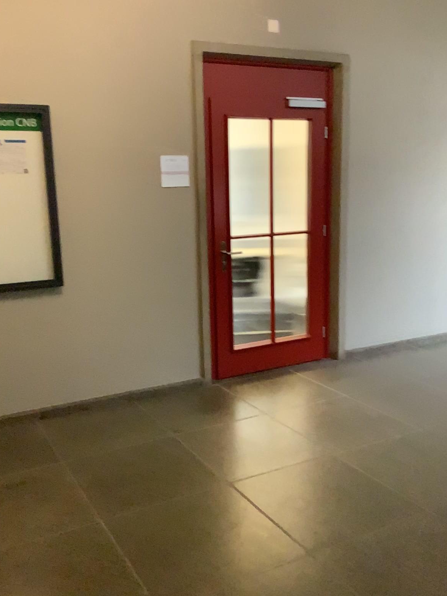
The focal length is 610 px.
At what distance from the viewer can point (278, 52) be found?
4473 millimetres

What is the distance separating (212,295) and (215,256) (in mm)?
301

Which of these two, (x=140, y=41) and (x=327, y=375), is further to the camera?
(x=327, y=375)

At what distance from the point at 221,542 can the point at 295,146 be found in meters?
3.17

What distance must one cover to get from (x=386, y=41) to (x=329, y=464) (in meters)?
3.47

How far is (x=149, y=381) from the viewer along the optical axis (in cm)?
439

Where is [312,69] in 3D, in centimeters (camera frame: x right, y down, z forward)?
(69, -178, 470)

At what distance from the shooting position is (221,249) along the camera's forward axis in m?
4.51

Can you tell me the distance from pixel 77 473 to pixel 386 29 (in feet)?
13.4

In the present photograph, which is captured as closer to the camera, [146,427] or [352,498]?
[352,498]

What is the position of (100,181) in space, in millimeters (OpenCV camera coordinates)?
(-811, -771, 3994)

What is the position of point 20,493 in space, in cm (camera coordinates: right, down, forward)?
(-101, 97, 302)

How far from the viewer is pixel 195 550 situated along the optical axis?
8.34 ft

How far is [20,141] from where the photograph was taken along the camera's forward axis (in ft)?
12.1

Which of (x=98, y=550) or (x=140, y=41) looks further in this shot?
(x=140, y=41)

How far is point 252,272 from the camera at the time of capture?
4776 mm

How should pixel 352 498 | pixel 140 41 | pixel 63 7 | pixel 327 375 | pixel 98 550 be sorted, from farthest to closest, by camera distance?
pixel 327 375 → pixel 140 41 → pixel 63 7 → pixel 352 498 → pixel 98 550

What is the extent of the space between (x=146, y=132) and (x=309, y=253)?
1.67 meters

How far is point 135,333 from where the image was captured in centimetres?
428

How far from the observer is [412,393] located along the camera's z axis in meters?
4.34

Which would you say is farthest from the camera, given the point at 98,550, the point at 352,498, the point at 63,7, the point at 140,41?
the point at 140,41

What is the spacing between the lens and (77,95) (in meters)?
3.83

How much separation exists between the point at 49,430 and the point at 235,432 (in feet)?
3.81
